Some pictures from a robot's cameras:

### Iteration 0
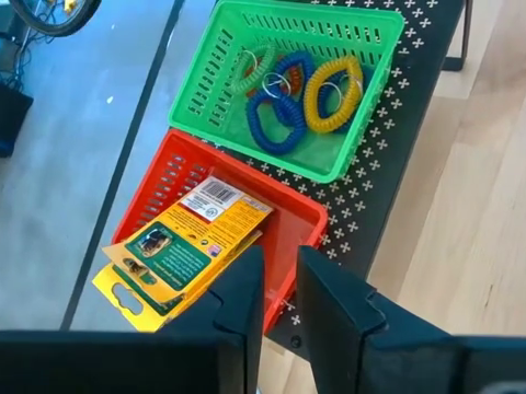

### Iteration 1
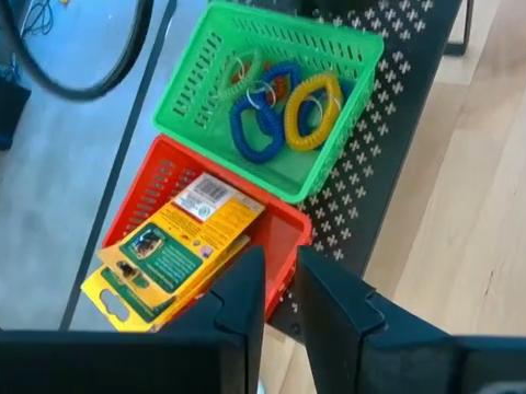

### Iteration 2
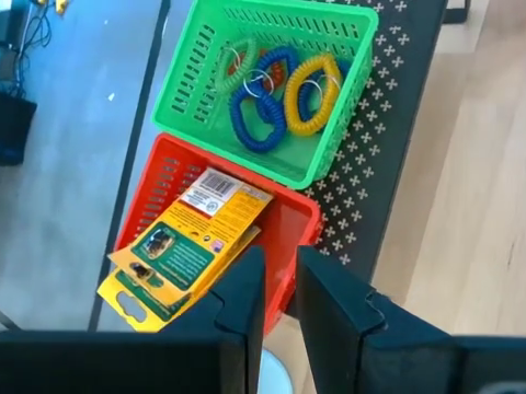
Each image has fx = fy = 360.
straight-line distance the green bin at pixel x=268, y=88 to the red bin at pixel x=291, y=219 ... 10.7cm
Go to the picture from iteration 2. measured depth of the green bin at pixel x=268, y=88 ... 28.8cm
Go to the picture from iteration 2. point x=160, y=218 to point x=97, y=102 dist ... 205.9cm
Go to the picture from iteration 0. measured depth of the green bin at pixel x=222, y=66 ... 31.2cm
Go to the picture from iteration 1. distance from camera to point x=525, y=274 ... 33.4cm
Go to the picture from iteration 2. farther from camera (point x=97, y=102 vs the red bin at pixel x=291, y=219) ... point x=97, y=102
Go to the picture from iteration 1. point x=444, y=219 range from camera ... 37.1cm
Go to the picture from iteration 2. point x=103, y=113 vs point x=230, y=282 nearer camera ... point x=230, y=282
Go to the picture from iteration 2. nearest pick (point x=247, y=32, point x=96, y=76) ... point x=247, y=32
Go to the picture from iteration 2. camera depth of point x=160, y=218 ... 28.3cm
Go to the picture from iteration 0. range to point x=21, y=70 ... 252.8cm
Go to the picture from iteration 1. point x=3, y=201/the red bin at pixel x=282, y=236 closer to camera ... the red bin at pixel x=282, y=236
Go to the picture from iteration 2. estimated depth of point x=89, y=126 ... 205.0cm
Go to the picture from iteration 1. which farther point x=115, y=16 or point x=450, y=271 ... point x=115, y=16
